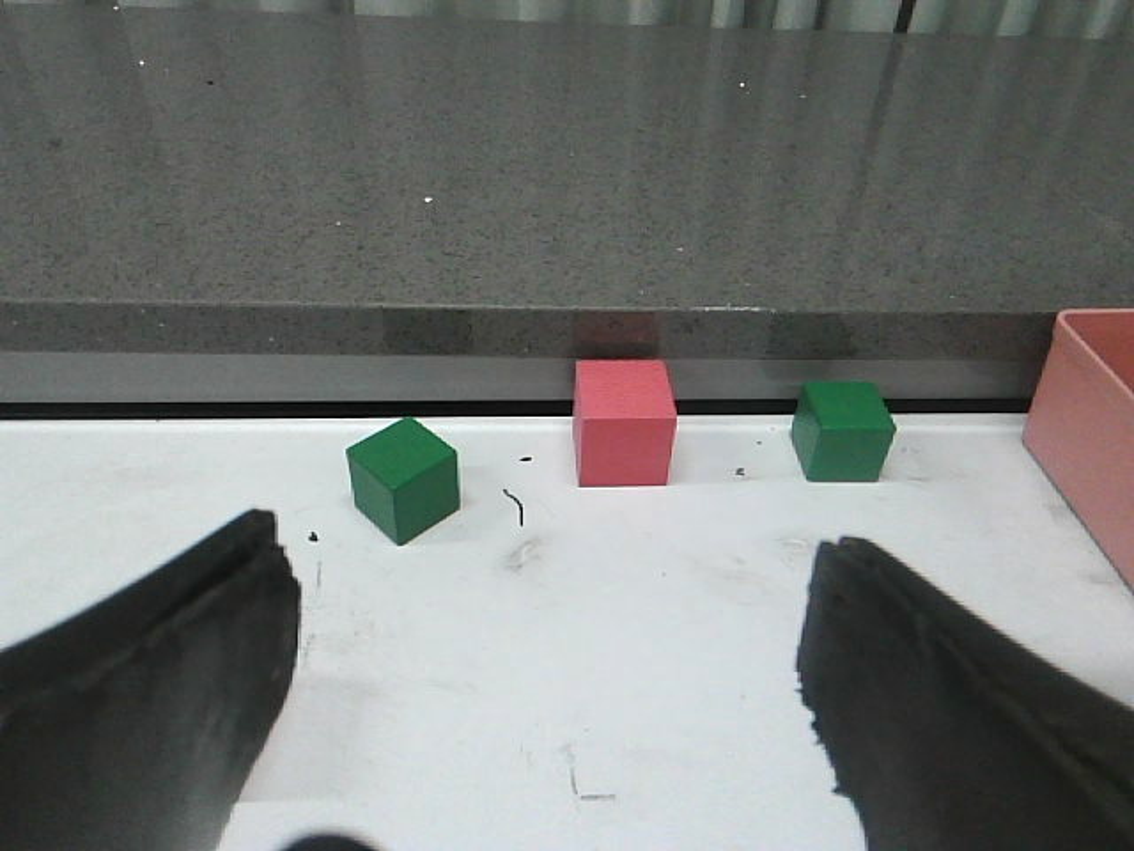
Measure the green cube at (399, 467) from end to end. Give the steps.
Physical span ≈ 6.5 cm
Opposite edges: (381, 432), (431, 526)
Span in the image = √((431 - 381)² + (526 - 432)²) = 106 px
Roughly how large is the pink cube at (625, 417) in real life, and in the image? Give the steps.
Physical span ≈ 8.2 cm
Opposite edges: (625, 360), (625, 484)
Span in the image = 484 - 360 = 124 px
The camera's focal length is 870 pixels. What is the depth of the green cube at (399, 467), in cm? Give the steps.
Depth = focal length · physical span / span in the image = 870 · 6.5 / 106 = 53.3 cm
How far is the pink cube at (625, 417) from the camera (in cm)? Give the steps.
Depth = focal length · physical span / span in the image = 870 · 8.2 / 124 = 57.5 cm
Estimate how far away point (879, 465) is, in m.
0.576
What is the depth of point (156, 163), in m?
0.707
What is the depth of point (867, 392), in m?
0.581
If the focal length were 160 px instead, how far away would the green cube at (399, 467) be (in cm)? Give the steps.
Depth = focal length · physical span / span in the image = 160 · 6.5 / 106 = 9.8 cm
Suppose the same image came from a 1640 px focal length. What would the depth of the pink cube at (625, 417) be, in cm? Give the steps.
Depth = focal length · physical span / span in the image = 1640 · 8.2 / 124 = 108.5 cm
